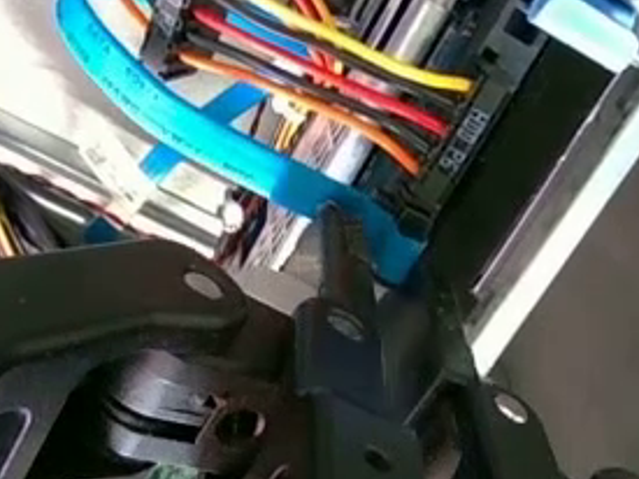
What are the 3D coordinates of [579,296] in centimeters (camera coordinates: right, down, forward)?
(7.8, 1.7, 27.6)

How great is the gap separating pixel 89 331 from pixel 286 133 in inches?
5.51

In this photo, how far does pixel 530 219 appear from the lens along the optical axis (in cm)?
16.2

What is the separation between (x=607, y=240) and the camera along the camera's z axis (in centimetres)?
27.7

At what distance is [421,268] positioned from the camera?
15.7 centimetres

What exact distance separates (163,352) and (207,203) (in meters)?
0.185

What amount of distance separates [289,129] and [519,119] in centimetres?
8.4

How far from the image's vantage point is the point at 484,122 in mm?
148

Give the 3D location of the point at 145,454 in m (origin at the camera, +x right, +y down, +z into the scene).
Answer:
(-0.022, 0.027, 0.112)

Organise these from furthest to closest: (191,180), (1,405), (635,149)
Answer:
(191,180) → (635,149) → (1,405)

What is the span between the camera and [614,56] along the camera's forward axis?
14.2 cm

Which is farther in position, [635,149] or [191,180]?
[191,180]

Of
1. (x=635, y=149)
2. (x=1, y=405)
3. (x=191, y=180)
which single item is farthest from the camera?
(x=191, y=180)

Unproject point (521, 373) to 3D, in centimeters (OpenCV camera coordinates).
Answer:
(6.4, 4.3, 29.1)

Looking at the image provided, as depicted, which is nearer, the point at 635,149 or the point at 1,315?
the point at 1,315

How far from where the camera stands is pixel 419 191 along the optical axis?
15.2 centimetres

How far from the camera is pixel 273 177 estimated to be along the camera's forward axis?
0.158 meters

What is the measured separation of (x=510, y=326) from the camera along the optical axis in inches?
6.53

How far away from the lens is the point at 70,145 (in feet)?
0.998

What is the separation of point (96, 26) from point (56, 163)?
161 millimetres

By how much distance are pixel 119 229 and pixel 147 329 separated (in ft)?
0.529

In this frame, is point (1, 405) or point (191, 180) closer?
point (1, 405)

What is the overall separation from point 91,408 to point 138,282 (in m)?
0.016
